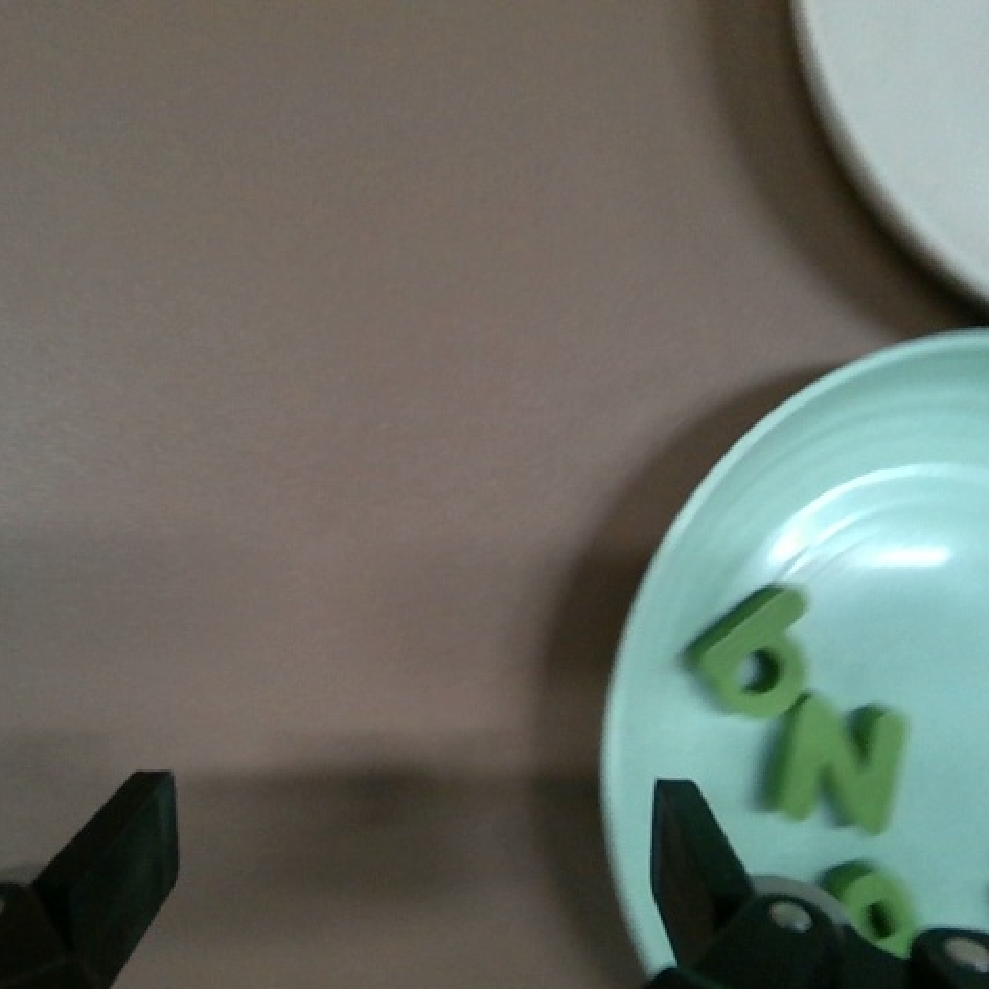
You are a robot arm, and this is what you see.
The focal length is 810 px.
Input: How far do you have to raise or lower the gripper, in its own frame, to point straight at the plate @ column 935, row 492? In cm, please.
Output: up: 6.3
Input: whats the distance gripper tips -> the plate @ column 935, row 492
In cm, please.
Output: 15.7
